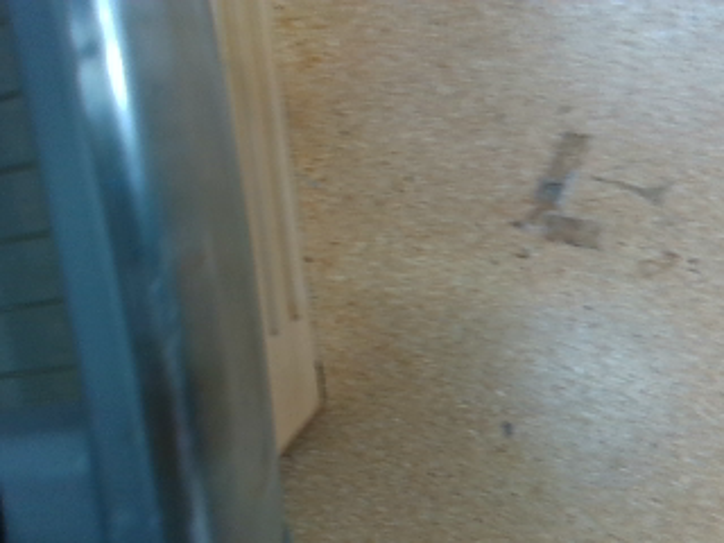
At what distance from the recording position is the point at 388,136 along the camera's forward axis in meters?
0.290

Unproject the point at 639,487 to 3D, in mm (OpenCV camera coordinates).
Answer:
(111, 91, 291)

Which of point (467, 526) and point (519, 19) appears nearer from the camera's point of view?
point (519, 19)

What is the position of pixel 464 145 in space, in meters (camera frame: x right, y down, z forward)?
(0.037, -0.051, 0.284)

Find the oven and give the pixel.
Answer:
(136, 272)

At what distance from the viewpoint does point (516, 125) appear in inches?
10.97

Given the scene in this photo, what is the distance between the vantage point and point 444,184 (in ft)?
0.945

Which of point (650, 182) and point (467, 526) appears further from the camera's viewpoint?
point (467, 526)

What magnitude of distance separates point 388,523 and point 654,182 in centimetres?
18.8

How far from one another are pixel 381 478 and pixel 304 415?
2.01 inches

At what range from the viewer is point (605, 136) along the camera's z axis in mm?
273

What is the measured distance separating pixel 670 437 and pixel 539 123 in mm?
139

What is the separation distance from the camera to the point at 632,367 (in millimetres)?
284

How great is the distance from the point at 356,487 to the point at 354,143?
156mm

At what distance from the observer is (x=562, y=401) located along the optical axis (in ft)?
0.959

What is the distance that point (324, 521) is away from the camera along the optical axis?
325 mm

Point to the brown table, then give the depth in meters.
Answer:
(521, 340), 0.292 meters

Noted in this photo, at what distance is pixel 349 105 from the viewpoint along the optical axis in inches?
11.47
